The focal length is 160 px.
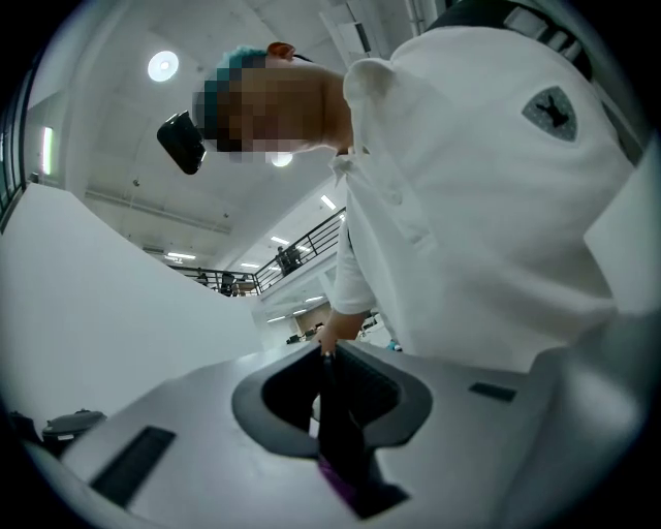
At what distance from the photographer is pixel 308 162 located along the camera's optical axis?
360.3 cm

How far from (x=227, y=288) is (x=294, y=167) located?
3.761 meters

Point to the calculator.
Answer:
[338, 435]

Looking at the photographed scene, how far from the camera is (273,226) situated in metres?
4.747

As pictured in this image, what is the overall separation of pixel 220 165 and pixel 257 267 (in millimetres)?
3764

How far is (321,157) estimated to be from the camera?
3579mm

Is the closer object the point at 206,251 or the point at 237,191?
the point at 237,191

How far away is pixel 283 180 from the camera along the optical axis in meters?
3.847

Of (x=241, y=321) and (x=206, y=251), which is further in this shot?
(x=206, y=251)

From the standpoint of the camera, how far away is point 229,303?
2388 mm

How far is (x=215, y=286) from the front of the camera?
376.1cm

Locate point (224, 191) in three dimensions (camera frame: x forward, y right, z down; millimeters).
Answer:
(3561, -2787, -1930)

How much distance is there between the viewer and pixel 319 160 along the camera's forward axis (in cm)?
362.8

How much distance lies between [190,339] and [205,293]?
2.458 ft

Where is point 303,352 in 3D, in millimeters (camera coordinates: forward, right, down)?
(86, -15, 54)

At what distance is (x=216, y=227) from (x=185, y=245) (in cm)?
144.1

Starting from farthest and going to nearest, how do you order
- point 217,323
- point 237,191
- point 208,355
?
point 237,191
point 217,323
point 208,355

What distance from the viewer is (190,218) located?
148.60 inches
